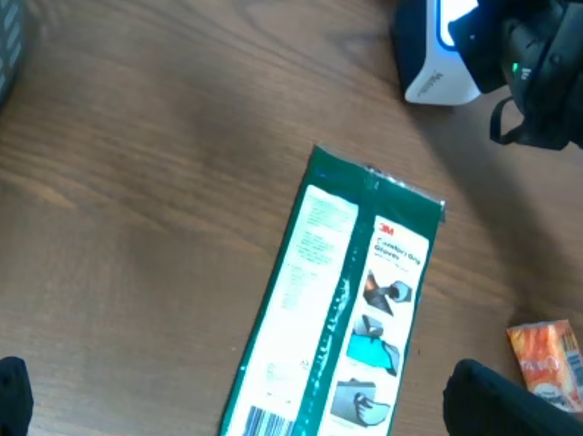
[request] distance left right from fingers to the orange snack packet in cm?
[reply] 27.1cm to the right.
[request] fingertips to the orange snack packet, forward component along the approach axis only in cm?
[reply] 25.5cm.
